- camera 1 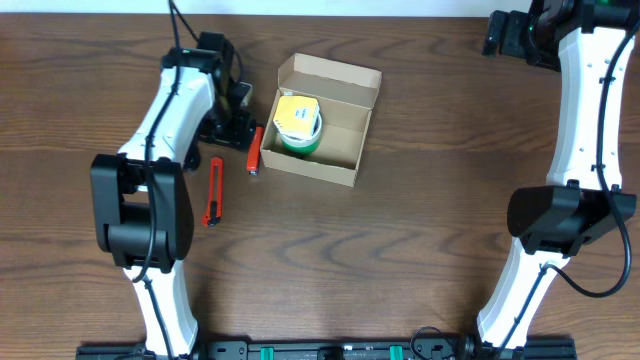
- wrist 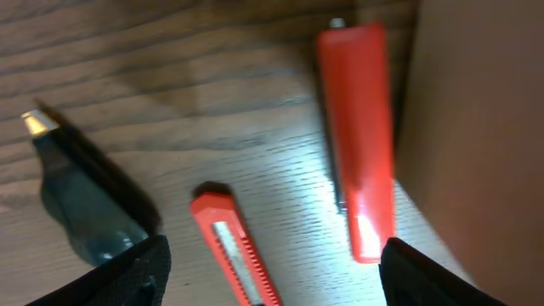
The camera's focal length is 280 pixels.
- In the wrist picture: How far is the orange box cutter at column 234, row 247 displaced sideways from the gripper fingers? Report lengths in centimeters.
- left by 2.3 centimeters
